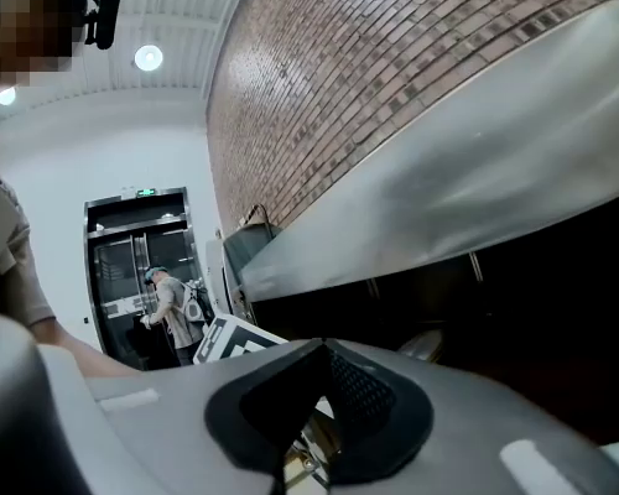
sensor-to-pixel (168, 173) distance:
2.933 m
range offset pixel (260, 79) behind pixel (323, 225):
1.086 m
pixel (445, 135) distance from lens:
0.071 m
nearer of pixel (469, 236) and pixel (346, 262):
pixel (469, 236)
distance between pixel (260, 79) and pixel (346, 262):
1.853 m
